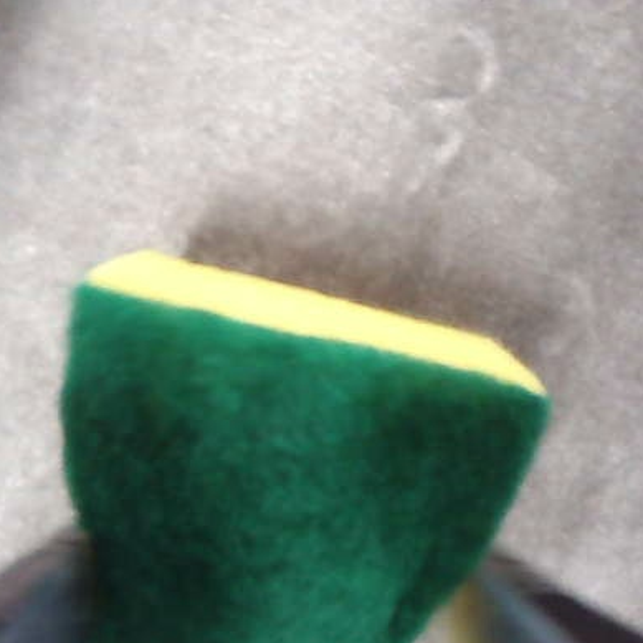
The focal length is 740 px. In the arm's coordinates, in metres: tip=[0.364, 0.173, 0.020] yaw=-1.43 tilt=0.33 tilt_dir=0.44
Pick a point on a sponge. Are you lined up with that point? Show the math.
Sponge: at (298, 460)
Where the gripper would land: (268, 535)
Offset right in the image ≈ 0.006 m
Offset up in the image ≈ 0.017 m
Image right, in the arm's axes = (cos(yaw), sin(yaw)) = (cos(-1.43), sin(-1.43)) = (0.140, -0.990)
Image up, in the arm's axes = (-sin(yaw), cos(yaw)) = (0.990, 0.140)
Move = offset right × image right + offset up × image up = 0.006 × (0.140, -0.990) + 0.017 × (0.990, 0.140) = (0.018, -0.004) m
Target = tip + move = (0.364, 0.173) + (0.018, -0.004) = (0.382, 0.169) m
Distance to move = √(0.018² + (-0.004)²) = 0.018 m
Lined up (within 0.02 m)? 0.018 < 0.02, so yes
